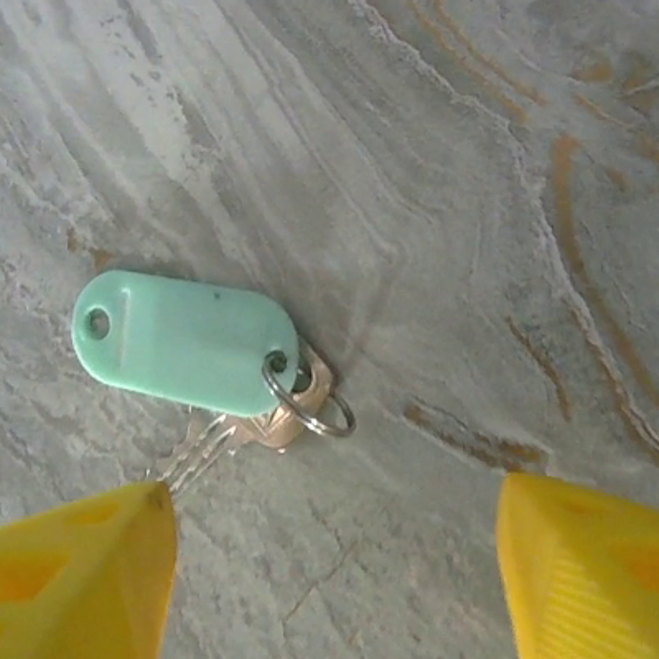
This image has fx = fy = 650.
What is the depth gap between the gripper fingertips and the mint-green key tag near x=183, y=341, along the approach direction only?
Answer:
About 3.1 cm.
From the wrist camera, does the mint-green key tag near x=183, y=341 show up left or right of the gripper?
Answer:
Left.
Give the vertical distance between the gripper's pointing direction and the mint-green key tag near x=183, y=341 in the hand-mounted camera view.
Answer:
The mint-green key tag near x=183, y=341 is 0.9 cm up.
